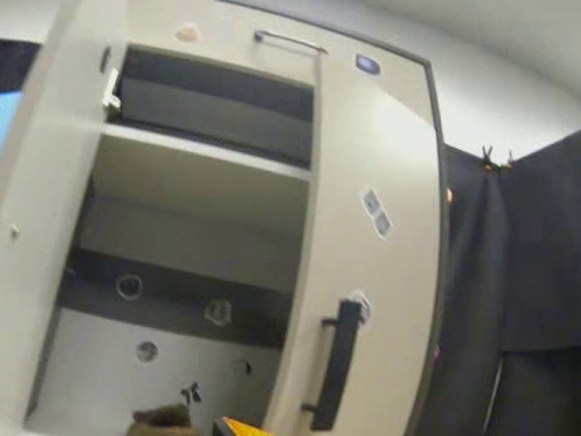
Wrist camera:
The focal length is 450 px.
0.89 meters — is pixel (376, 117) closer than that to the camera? Yes.
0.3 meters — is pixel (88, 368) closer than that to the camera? No.
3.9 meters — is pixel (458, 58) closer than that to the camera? Yes.
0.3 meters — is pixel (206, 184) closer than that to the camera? No.
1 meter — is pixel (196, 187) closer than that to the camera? Yes.
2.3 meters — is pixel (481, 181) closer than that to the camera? Yes.
